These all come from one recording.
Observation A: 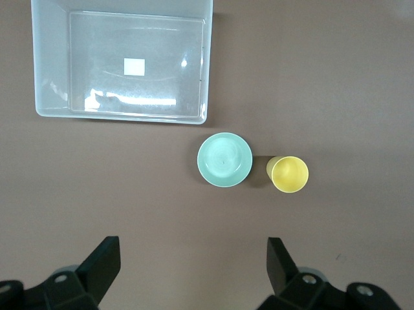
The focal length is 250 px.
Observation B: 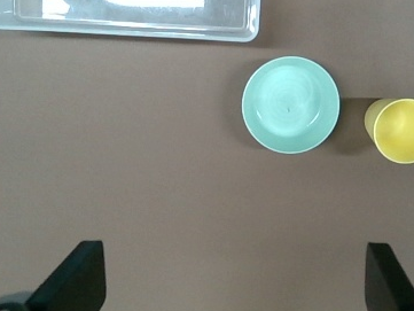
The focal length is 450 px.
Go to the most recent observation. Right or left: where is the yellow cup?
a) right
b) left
a)
